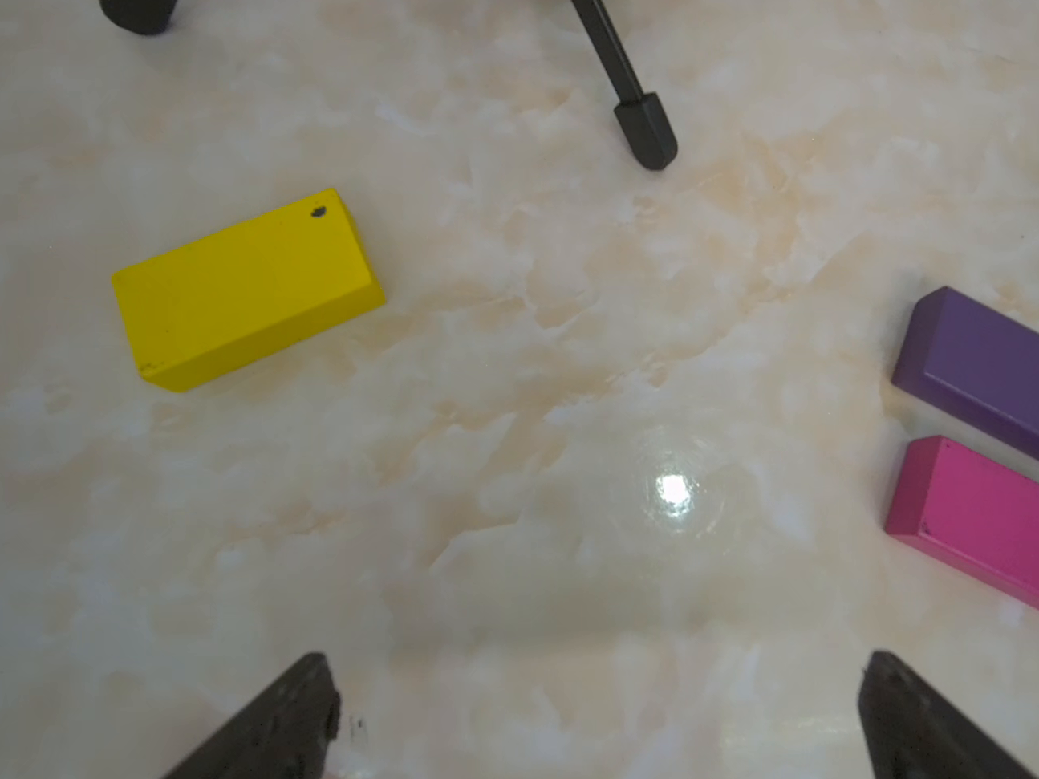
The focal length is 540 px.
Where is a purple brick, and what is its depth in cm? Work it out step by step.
Pixel: (980, 364)
Opposite edges: (987, 433), (1038, 333)
Size in the image = √((1038 − 987)² + (433 − 333)²) = 112 px
Actual size ≈ 3.1 cm
Distance = focal length × actual size ÷ size in the image = 540 × 3.1 ÷ 112 = 14.9 cm
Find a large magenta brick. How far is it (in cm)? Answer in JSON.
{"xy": [974, 515], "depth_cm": 14.6}
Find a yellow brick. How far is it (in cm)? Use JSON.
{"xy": [263, 284], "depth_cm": 14.2}
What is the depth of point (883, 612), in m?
0.15
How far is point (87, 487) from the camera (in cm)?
14.1
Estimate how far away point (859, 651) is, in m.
0.15
